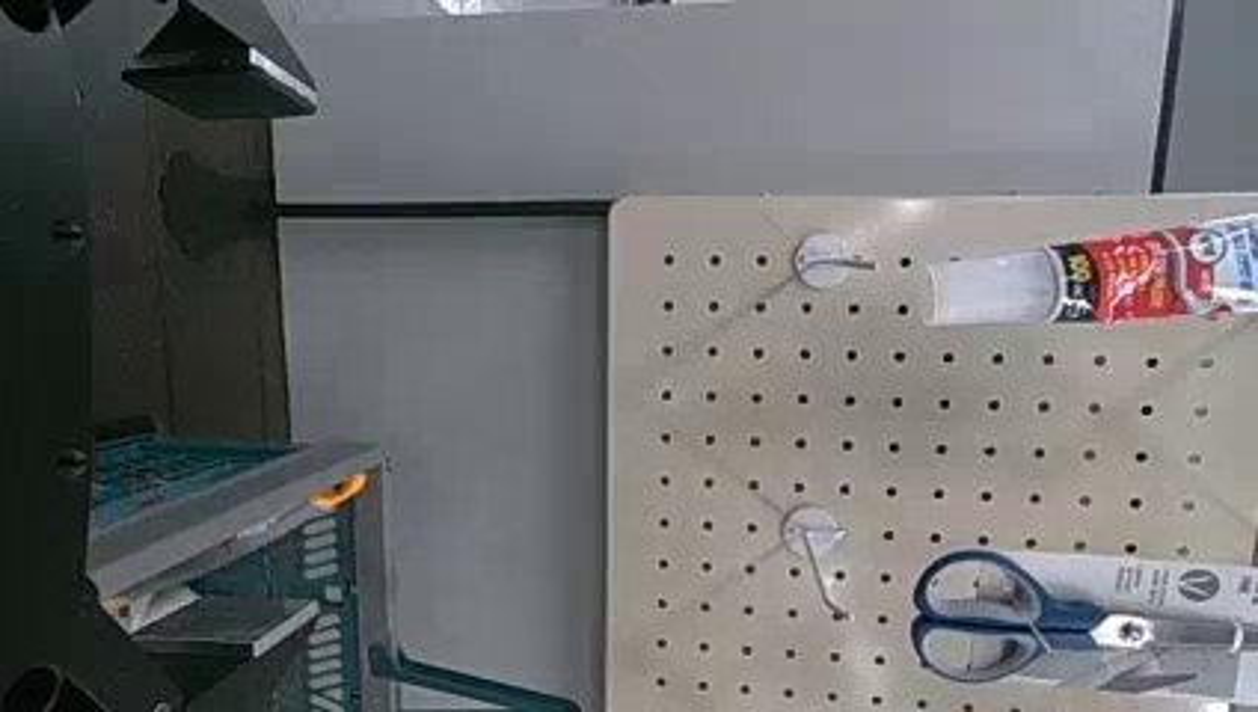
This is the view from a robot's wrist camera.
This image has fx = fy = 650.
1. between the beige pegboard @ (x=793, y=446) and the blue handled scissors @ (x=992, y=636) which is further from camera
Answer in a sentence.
The beige pegboard is the farther one.
